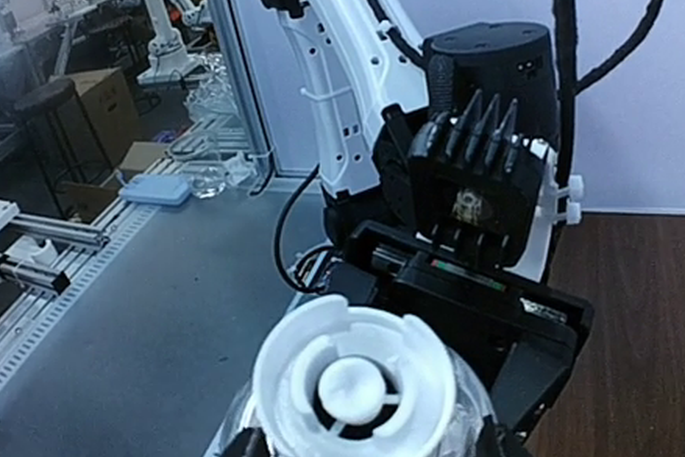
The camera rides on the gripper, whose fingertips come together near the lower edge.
**Quick sanity check: is the white cap seen at [376, 368] closer than 0.04 m to the end effector tips?**
yes

